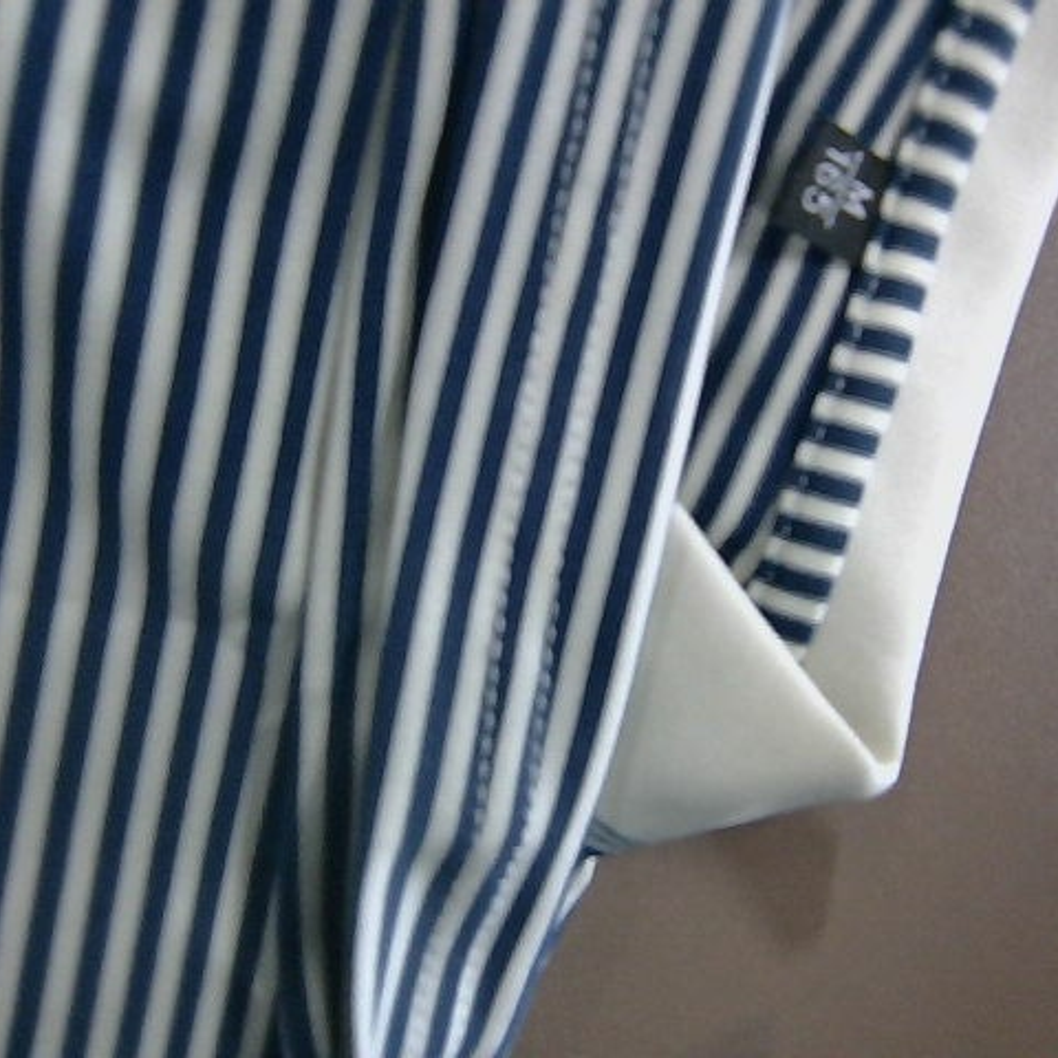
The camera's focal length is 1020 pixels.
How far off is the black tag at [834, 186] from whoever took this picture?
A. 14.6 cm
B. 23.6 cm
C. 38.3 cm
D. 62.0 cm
A
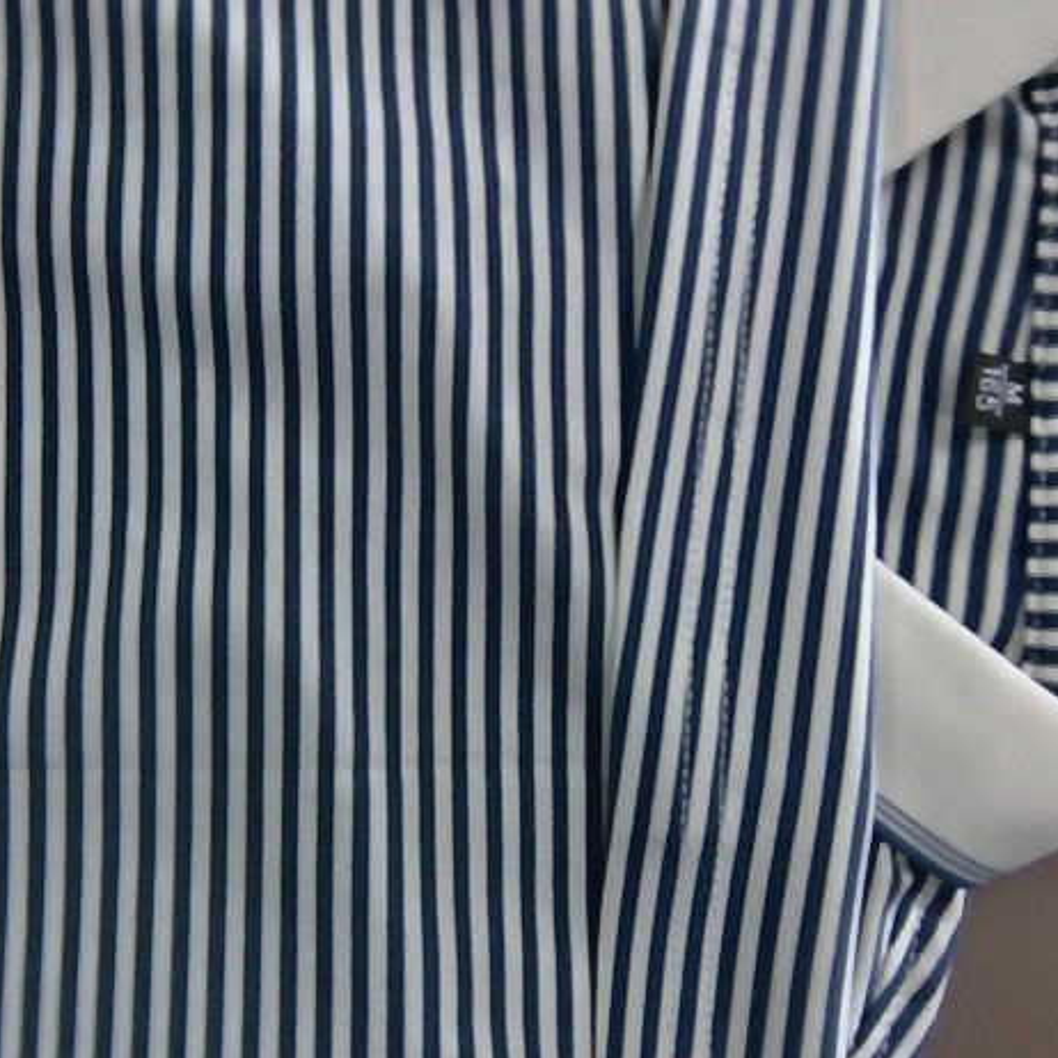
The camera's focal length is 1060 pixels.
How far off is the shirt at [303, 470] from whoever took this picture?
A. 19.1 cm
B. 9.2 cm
A
